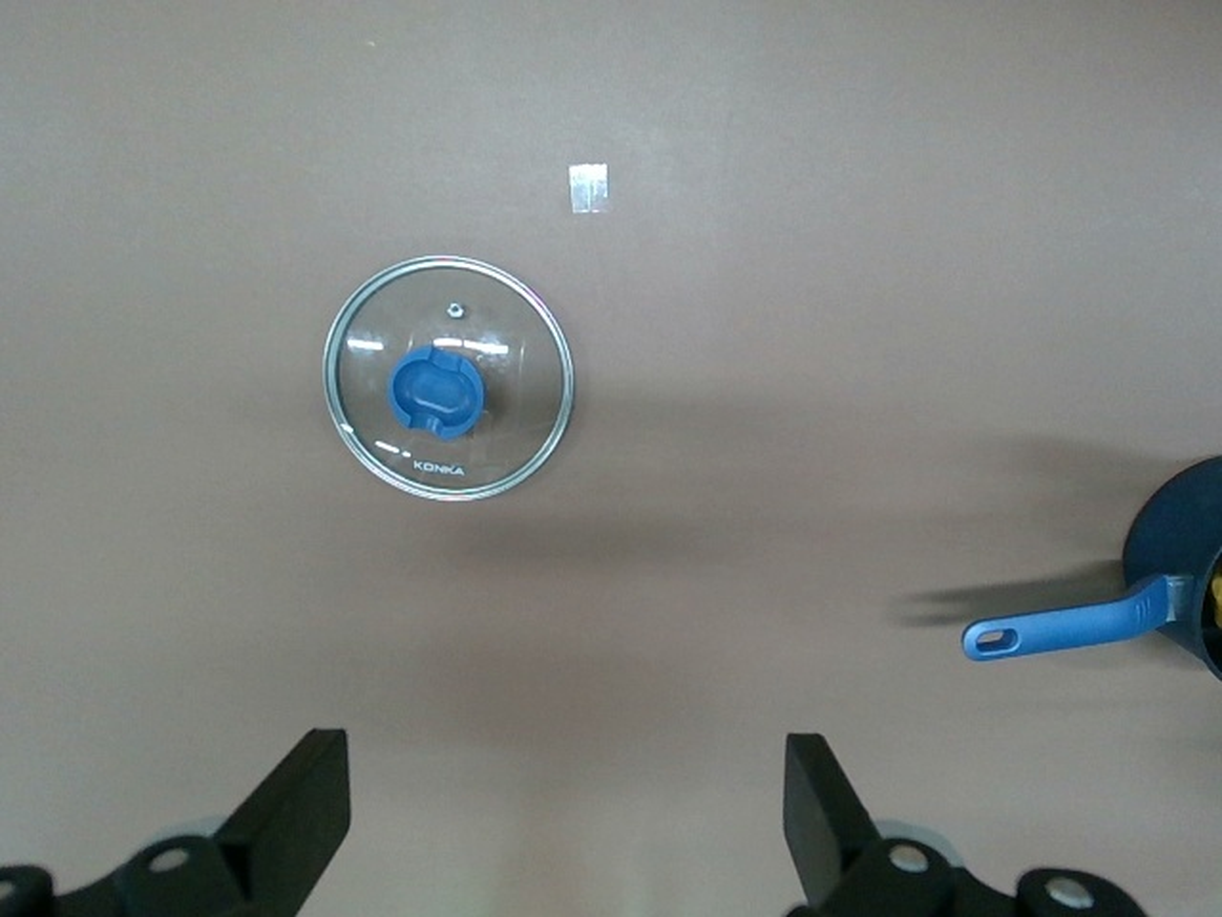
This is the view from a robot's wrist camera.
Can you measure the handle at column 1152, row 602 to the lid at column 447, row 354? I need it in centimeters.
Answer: Roughly 50.2 cm in a straight line.
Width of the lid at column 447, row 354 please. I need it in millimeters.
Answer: Somewhere near 172 mm.
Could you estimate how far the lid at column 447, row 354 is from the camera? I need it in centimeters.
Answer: I'd estimate 47.0 cm.
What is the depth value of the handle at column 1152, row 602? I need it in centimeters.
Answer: 50.1 cm from the camera.
